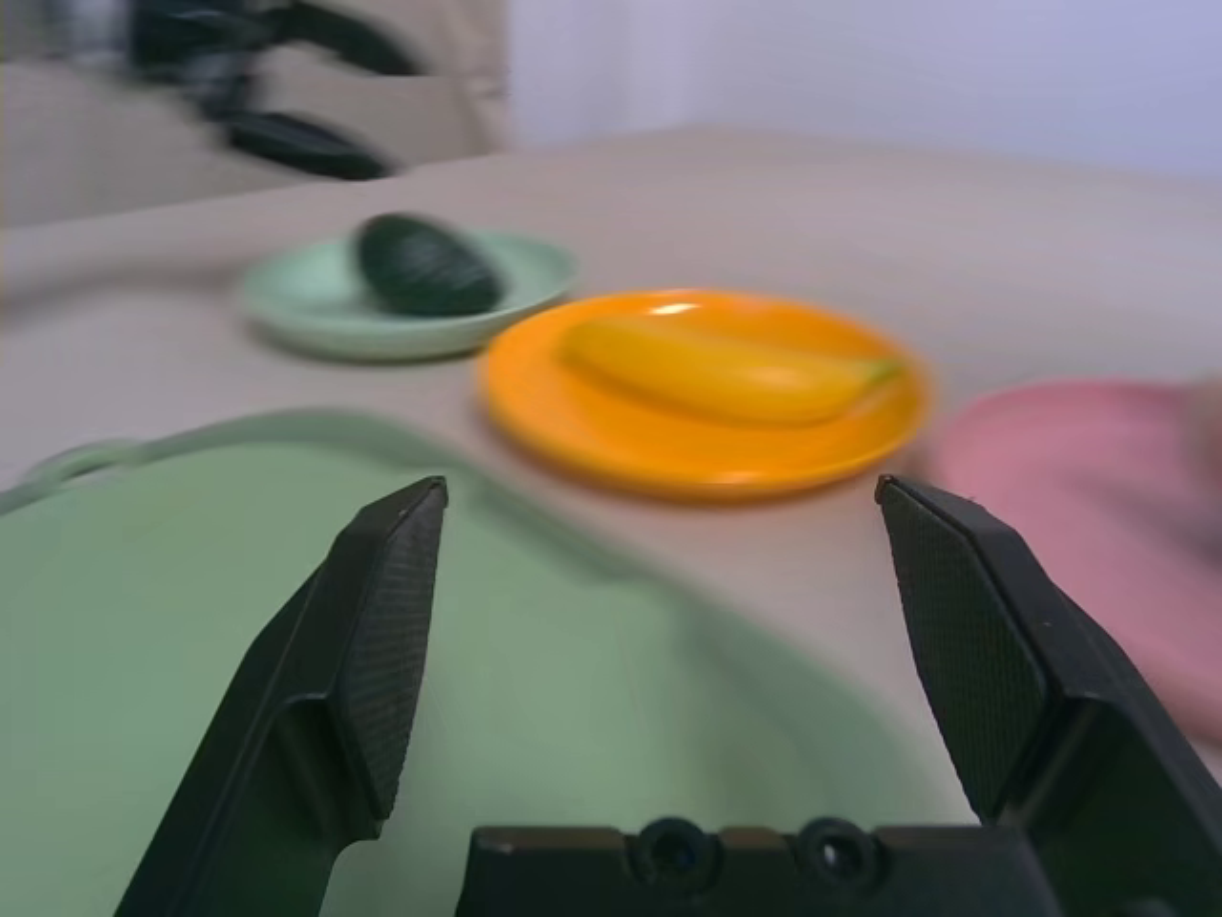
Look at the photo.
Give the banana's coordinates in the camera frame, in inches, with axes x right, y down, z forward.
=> (2.0, -1.3, 12.6)
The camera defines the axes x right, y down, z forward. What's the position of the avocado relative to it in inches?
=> (-3.8, -3.9, 15.4)
